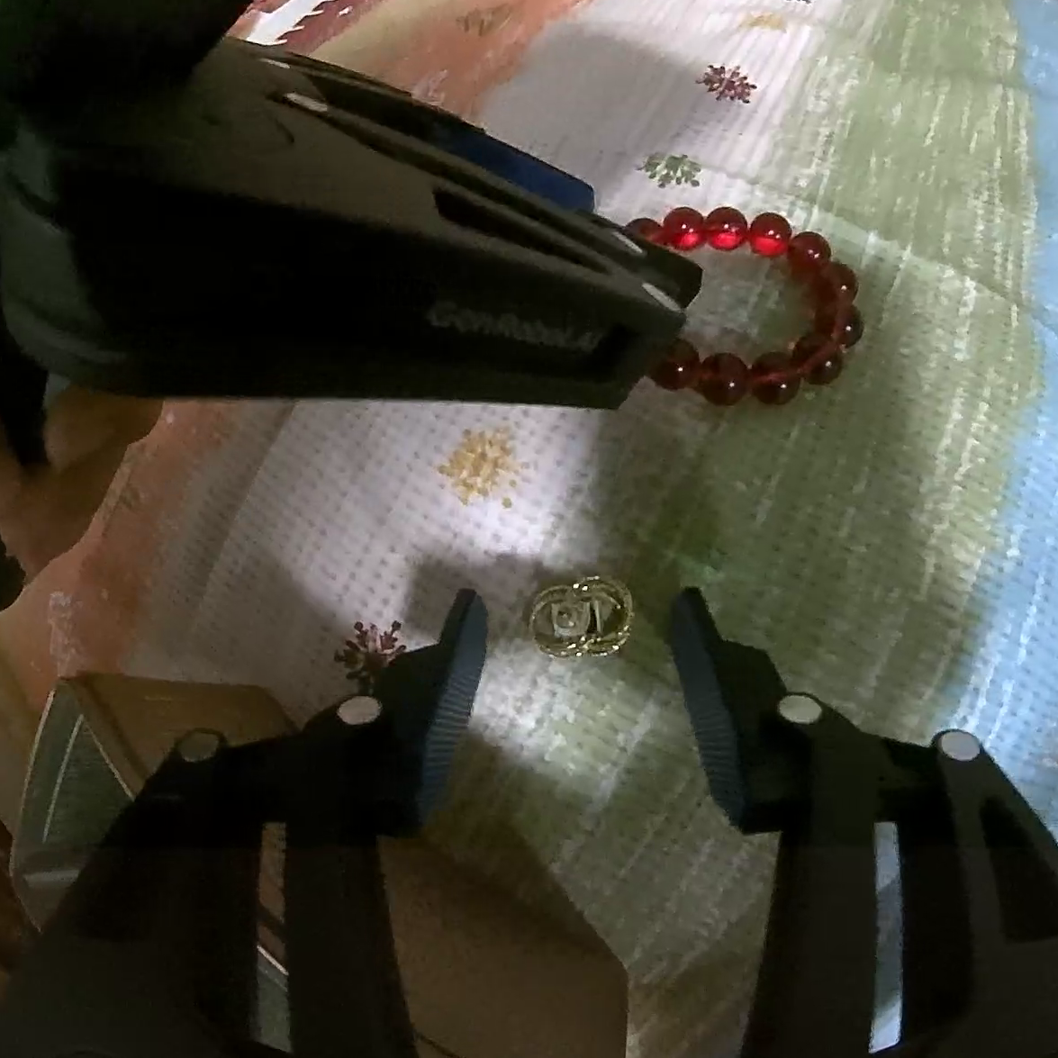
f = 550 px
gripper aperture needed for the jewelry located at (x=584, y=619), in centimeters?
~2.5 cm
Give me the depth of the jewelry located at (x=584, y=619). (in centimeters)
~12.9 cm
